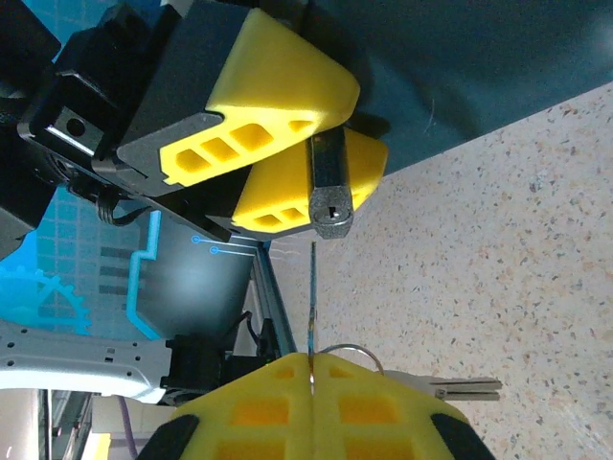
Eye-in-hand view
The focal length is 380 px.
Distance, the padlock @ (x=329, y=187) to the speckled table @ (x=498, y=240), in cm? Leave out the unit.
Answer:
12.8
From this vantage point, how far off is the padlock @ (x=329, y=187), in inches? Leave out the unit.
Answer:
4.0
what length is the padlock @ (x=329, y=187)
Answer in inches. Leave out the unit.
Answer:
1.3
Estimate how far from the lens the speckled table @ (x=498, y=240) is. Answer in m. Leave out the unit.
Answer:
0.190
